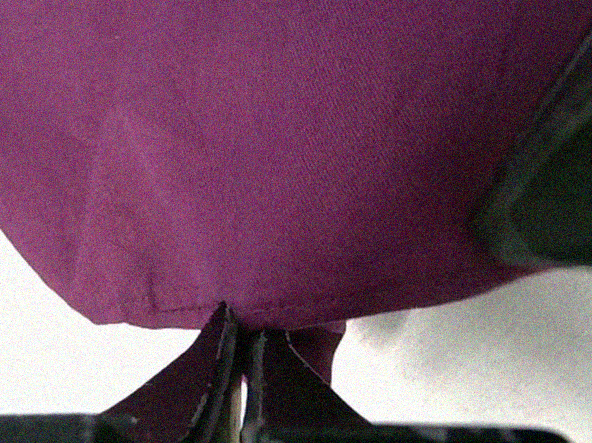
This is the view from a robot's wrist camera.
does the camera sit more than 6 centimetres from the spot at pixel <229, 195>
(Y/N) Y
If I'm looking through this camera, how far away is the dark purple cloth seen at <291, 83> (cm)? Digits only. 12.8
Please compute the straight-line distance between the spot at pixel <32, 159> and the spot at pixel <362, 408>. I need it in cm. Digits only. 15.5
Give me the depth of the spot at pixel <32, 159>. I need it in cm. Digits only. 19.2
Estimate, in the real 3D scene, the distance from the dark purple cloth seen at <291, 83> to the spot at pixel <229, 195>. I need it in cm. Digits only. 2.9
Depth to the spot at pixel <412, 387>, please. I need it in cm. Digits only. 21.5
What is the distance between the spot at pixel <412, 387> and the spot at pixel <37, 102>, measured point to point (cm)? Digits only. 16.8
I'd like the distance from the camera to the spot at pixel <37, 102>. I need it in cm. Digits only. 18.9
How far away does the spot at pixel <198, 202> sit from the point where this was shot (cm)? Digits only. 13.7
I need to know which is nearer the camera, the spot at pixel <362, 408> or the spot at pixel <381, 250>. spot at pixel <381, 250>
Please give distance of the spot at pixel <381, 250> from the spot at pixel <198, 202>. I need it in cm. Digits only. 4.5
